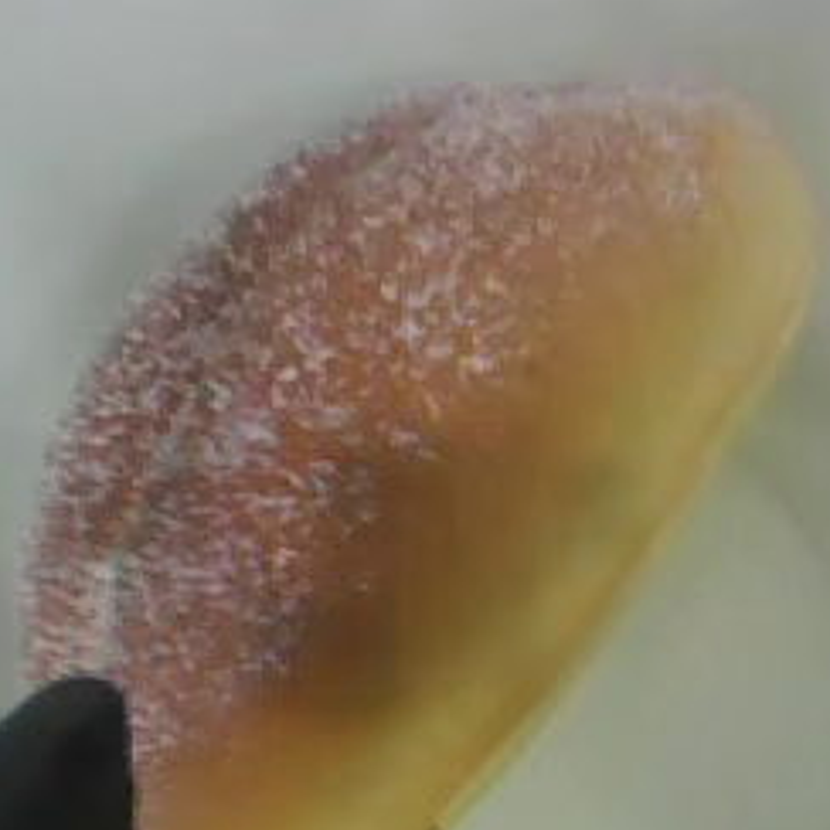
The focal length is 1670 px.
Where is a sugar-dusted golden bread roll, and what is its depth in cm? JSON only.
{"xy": [423, 498], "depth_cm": 16.5}
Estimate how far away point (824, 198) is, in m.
0.21
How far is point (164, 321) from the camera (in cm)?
18.0
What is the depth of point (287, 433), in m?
0.16
